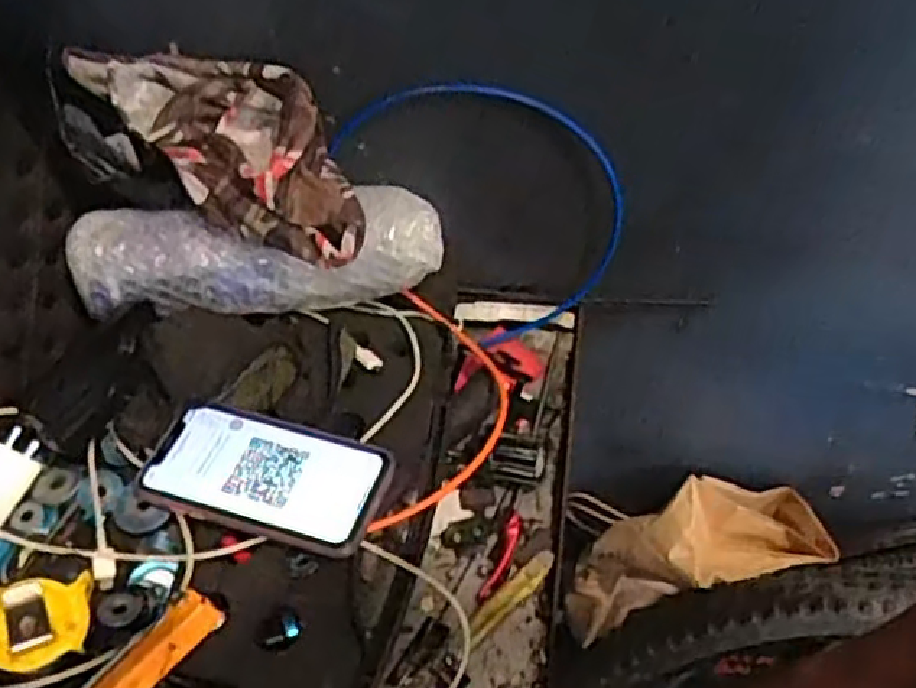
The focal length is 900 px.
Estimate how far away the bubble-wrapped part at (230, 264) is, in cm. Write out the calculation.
Edge pixels: (68, 271), (442, 235)
Physical size across the view ≈ 26.6 cm
Size in pixels = √((442 - 68)² + (271 - 235)²) = 376 px
Distance = focal length · physical size / size in pixels = 900 · 26.6 / 376 = 63.7 cm
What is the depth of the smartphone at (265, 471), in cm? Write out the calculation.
Edge pixels: (157, 447), (376, 511)
Physical size across the view ≈ 14.6 cm
Size in pixels = √((376 - 157)² + (511 - 447)²) = 228 px
Distance = focal length · physical size / size in pixels = 900 · 14.6 / 228 = 57.6 cm
